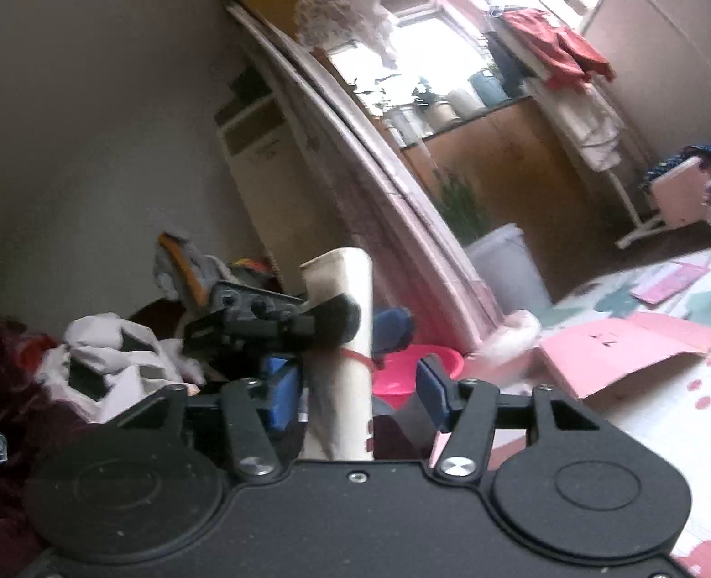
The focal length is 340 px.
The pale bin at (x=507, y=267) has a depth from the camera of 116.2 cm.
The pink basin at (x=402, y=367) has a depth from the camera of 99.6 cm.
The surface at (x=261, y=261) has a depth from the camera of 161.5 cm.
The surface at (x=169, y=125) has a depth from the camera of 184.6 cm.
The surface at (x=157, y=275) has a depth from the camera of 114.4 cm.
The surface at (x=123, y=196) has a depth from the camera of 189.1 cm.
